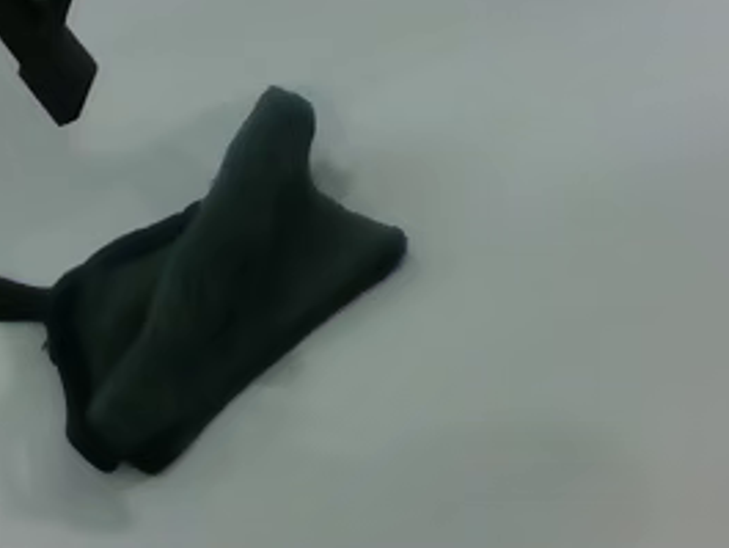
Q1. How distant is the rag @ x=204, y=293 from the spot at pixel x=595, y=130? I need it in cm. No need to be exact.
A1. They're about 14 cm apart.

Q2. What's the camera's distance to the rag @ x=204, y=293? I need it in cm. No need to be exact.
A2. I'd estimate 46 cm.

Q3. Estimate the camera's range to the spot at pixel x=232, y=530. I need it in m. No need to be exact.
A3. Roughly 0.41 m from the viewpoint.

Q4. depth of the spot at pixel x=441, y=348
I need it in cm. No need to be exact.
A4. I'd say 45 cm.

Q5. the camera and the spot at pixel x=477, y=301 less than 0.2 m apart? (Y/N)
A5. N

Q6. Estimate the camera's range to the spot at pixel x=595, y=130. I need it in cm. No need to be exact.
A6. Looks like 52 cm.

